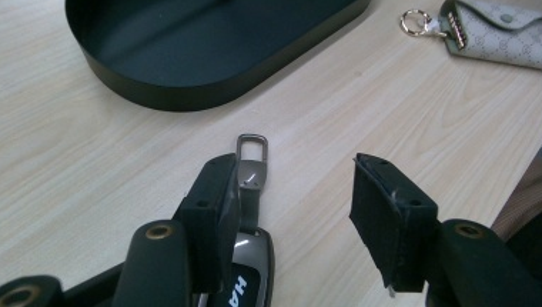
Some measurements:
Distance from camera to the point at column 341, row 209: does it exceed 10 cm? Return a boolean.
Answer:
true
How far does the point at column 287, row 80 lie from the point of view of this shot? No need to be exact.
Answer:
25 cm
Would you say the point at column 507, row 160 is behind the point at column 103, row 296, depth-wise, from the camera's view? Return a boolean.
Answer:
true
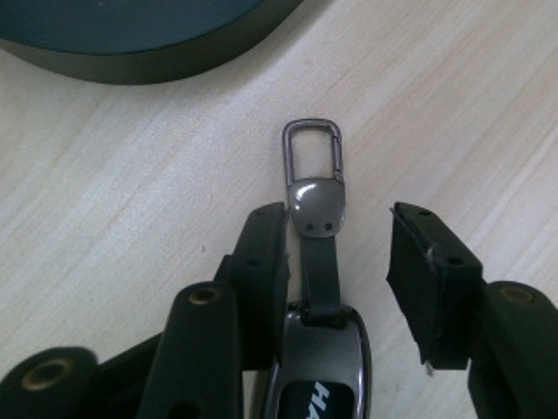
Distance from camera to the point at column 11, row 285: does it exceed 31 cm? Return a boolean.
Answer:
false
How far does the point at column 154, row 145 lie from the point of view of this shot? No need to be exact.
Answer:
14 cm
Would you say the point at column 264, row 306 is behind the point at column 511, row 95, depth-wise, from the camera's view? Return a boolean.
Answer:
false
